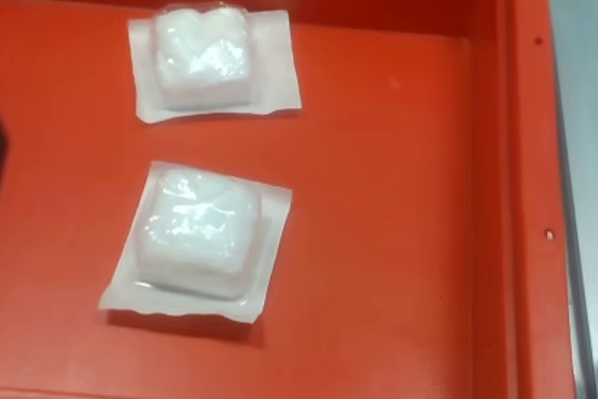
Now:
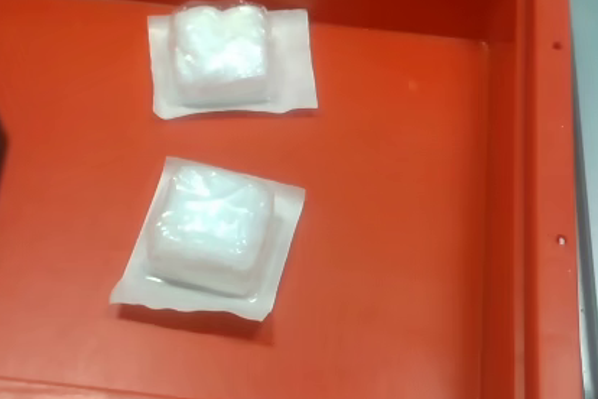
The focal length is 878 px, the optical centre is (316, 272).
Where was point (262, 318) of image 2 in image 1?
[252, 320]
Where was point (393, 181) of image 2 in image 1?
[379, 180]
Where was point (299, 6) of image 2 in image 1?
[280, 7]
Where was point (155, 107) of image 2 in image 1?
[138, 111]
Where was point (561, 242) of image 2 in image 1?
[549, 236]
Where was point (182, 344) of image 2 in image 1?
[173, 349]
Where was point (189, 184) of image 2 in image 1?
[176, 187]
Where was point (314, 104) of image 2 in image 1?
[297, 105]
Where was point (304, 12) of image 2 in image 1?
[284, 13]
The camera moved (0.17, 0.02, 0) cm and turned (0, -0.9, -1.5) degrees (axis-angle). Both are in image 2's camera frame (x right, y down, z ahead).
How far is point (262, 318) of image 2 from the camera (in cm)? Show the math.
Match in image 1: (252, 320)
Lens distortion: small
With the camera's turn undone = (252, 320) rotated by (0, 0.9, 1.5) degrees = (265, 318)
Disparity in x = 265 − 262 = 3 px, too small to triangulate
Depth ≈ 38.9 cm
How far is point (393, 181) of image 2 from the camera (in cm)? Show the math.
Match in image 1: (379, 180)
Lens distortion: small
With the camera's turn undone = (379, 180) rotated by (0, 0.9, 1.5) degrees = (395, 182)
Disparity in x = 395 − 393 = 2 px, too small to triangulate
Depth ≈ 44.3 cm
